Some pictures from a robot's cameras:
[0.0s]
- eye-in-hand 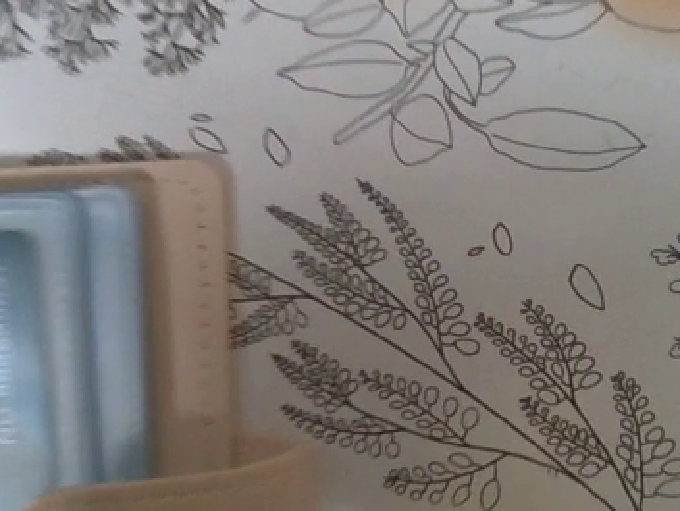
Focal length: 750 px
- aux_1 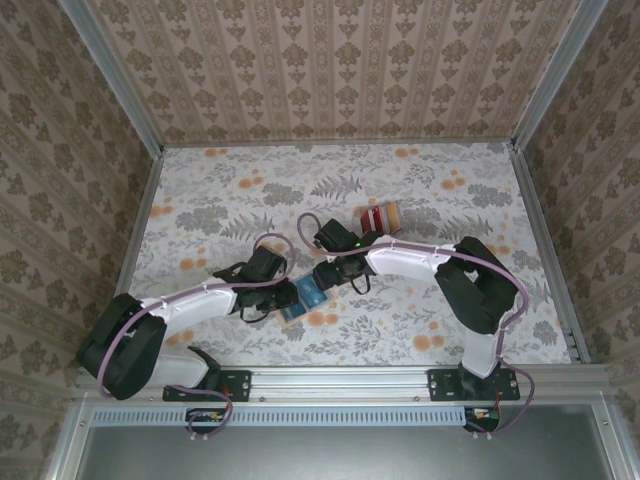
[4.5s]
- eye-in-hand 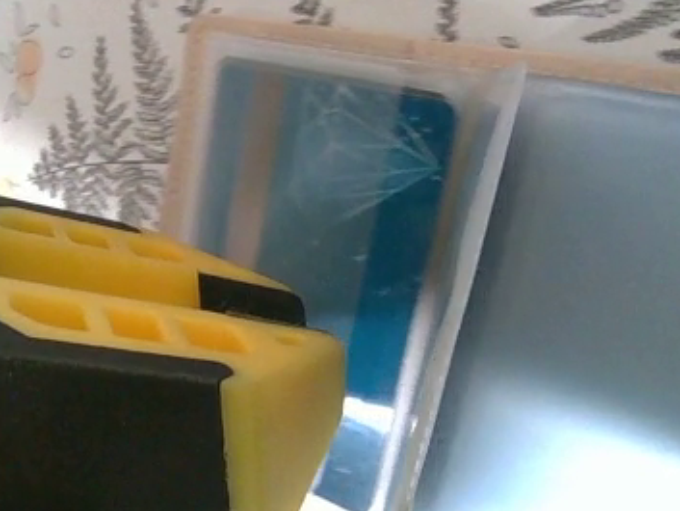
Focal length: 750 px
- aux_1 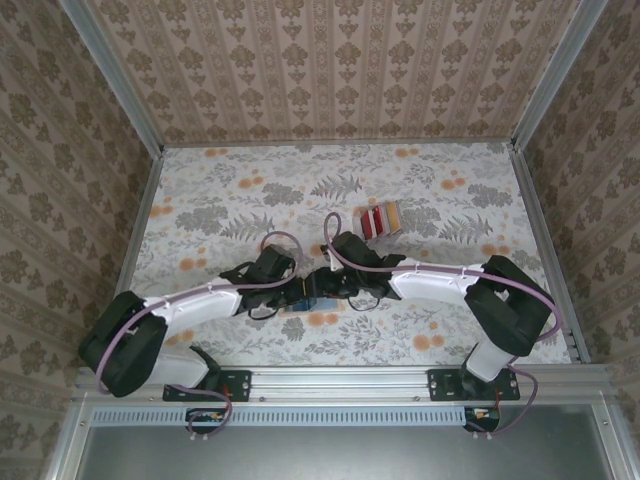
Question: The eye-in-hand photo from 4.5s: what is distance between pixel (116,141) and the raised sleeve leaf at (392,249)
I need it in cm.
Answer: around 9.1 centimeters

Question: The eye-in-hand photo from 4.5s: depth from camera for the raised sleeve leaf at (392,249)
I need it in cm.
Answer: around 15.4 centimeters

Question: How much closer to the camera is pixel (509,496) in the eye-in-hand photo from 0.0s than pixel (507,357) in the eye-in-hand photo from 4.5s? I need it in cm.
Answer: 3.0 centimeters

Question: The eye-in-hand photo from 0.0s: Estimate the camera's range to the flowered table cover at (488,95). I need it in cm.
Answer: around 10.8 centimeters

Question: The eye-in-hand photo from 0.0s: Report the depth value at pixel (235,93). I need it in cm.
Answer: around 11.0 centimeters

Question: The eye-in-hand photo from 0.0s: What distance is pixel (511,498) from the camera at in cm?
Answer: around 11.2 centimeters

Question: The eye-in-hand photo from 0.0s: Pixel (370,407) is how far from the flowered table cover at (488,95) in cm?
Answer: around 4.8 centimeters

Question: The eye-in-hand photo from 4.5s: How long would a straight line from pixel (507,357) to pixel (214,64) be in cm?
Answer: around 9.5 centimeters

